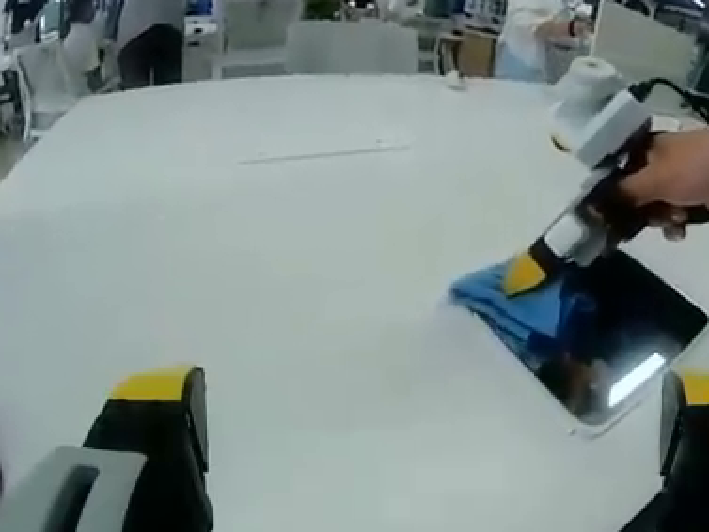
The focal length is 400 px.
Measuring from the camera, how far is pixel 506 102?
1.163 m

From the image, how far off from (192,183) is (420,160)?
0.420 metres

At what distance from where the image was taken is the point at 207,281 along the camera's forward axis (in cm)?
41.1

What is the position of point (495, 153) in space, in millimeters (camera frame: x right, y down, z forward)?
(303, -244, 801)

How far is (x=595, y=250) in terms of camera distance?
27.5 centimetres

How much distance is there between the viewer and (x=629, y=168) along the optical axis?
25.0 centimetres

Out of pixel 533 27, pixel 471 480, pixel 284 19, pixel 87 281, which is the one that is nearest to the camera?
pixel 471 480

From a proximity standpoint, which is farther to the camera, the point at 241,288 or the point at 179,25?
the point at 179,25

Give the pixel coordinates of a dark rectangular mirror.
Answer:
(612, 335)

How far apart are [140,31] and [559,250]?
6.278ft

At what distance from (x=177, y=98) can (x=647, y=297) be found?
4.104 feet

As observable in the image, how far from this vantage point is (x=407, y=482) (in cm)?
23.5

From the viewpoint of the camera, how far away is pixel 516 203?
588 mm

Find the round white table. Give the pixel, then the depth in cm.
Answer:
(283,260), 44.9 cm

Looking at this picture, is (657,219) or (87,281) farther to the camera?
(87,281)

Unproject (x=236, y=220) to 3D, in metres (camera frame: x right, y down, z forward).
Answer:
(-0.161, -0.057, 0.519)

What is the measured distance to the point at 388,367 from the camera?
32.2cm

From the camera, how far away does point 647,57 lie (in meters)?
1.041

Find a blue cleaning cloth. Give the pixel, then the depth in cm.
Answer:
(504, 299), 34.4 cm

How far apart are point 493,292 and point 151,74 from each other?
1.837 meters
